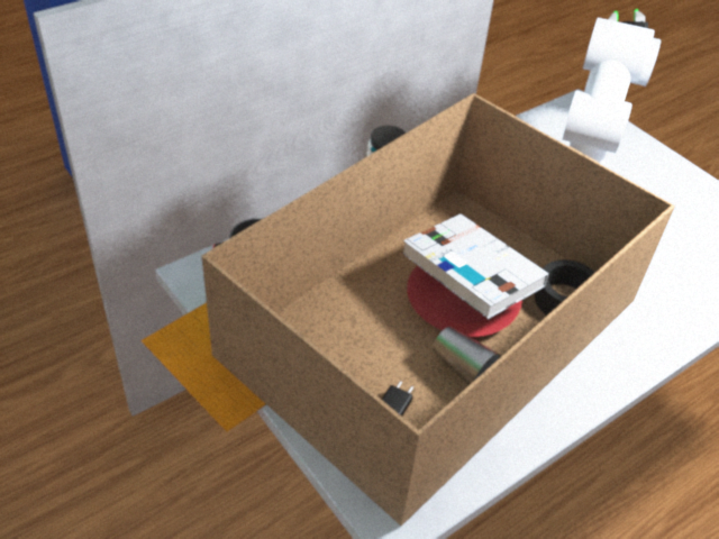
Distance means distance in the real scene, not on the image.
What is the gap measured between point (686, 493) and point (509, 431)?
43.81 inches

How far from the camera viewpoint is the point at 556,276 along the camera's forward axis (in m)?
1.435

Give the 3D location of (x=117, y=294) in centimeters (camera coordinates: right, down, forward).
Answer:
(-54.2, 5.7, 186.8)

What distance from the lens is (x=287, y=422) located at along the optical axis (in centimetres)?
122.3

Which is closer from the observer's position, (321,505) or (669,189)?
(669,189)

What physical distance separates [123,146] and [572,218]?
33.97 inches

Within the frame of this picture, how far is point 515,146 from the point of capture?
1450 millimetres

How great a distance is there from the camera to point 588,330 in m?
1.302

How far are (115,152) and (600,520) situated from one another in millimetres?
1424

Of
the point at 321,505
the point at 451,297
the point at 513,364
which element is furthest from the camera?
the point at 321,505

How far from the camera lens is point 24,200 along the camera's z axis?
273.2 cm

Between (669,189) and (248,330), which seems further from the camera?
(669,189)

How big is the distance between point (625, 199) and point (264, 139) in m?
0.834

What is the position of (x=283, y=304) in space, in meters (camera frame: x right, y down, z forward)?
(-0.124, 0.058, 1.369)

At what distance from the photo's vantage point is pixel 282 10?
1.658 meters

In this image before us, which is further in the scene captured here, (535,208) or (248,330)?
(535,208)

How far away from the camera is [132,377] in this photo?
2078 mm

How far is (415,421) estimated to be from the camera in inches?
48.63

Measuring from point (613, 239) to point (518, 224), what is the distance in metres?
0.198

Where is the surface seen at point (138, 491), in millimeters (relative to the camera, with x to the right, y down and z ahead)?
(-537, 540, 2028)

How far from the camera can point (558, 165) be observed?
4.598 feet

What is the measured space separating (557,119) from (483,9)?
397 mm

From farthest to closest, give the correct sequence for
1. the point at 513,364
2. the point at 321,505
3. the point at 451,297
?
the point at 321,505
the point at 451,297
the point at 513,364
